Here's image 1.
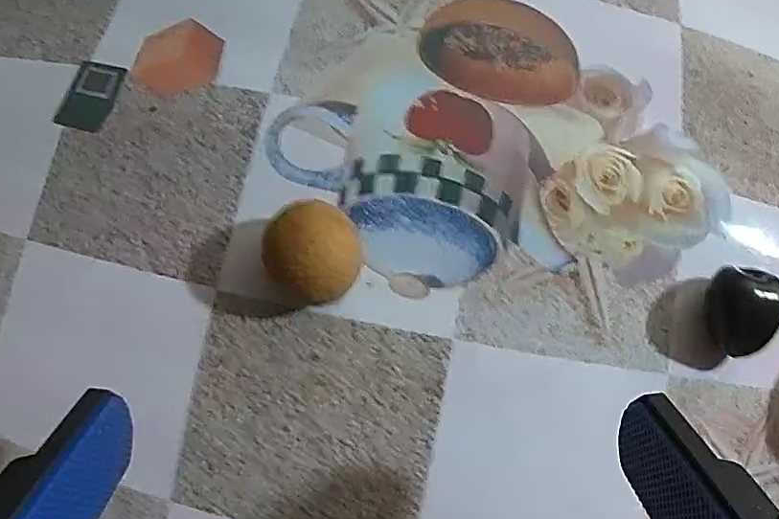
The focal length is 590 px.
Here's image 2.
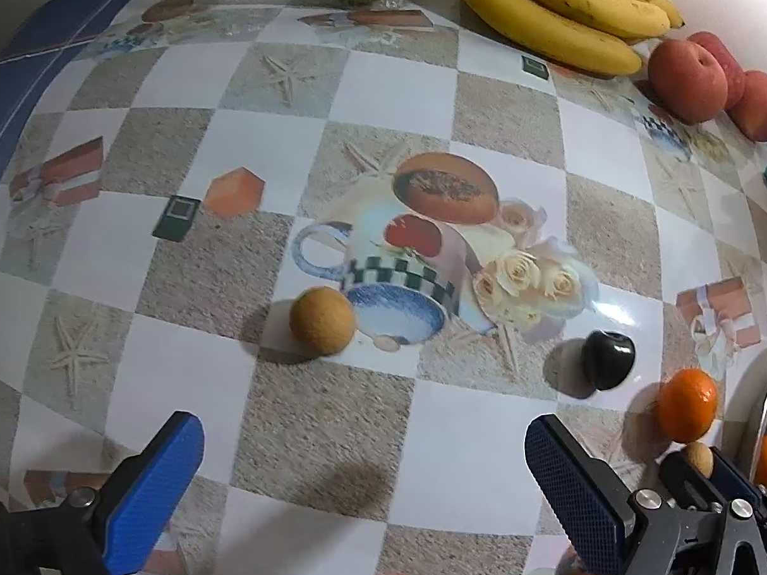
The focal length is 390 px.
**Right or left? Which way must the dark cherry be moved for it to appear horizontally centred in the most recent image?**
left

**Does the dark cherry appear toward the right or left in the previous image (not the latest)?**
right

